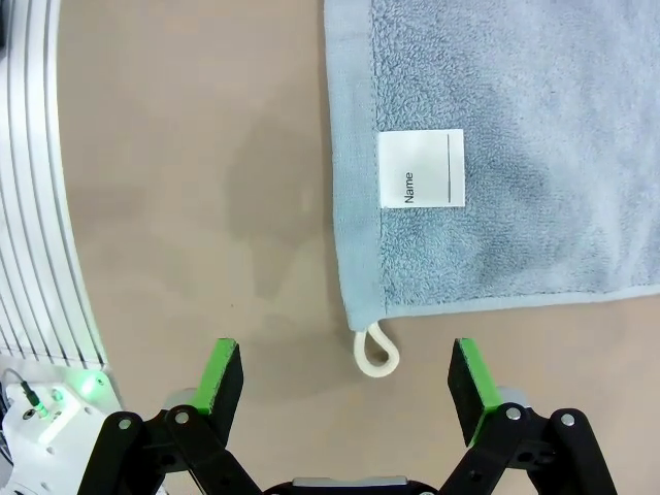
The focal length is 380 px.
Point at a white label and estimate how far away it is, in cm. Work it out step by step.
Pixel: (422, 168)
Endpoints: (420, 130), (422, 207)
Span in the image = √((422 − 420)² + (207 − 130)²) = 77 px
Physical span ≈ 3.2 cm
Depth = focal length × physical span ÷ span in the image = 380 × 3.2 ÷ 77 = 15.8 cm
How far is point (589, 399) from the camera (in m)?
0.195
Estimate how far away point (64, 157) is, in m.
0.144
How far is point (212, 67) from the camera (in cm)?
13.3
